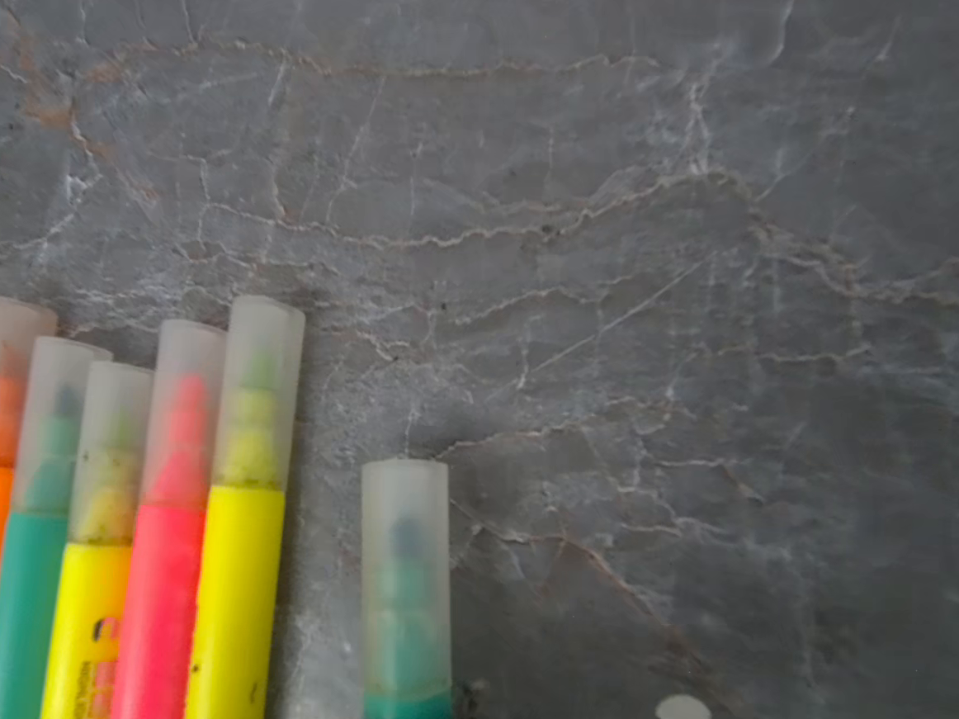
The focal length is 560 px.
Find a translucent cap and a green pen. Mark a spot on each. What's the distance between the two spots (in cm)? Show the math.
Translucent cap: at (265, 326), depth ~ 11.2 cm
Green pen: at (408, 708), depth ~ 8.8 cm
Gap in the image plane ~ 6.7 cm
Depth gap = 11.2 - 8.8 = 2.4 cm
Distance = sqrt(gap in the image plane**2 + depth gap**2) = sqrt(6.7**2 + 2.4**2) = 7.1 cm
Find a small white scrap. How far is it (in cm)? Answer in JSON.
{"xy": [683, 715], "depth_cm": 9.9}
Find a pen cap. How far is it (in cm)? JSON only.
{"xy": [12, 323], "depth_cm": 12.5}
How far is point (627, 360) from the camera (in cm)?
10.8
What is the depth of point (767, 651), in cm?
9.8
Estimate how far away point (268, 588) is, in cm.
11.0
